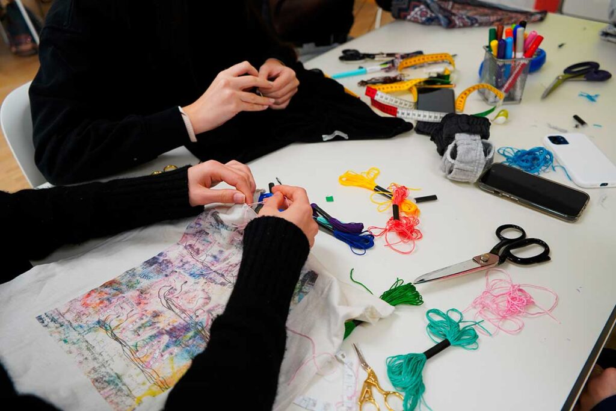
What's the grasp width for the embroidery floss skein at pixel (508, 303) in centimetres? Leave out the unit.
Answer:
9.0
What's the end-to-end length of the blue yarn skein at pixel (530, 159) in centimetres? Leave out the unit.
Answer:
10.0
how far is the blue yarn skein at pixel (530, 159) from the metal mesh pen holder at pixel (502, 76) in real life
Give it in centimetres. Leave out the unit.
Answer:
18.9
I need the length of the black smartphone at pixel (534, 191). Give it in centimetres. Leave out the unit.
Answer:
14.1
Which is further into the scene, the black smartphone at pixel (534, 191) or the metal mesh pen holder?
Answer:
metal mesh pen holder
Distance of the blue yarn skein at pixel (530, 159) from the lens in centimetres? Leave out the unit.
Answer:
85.0
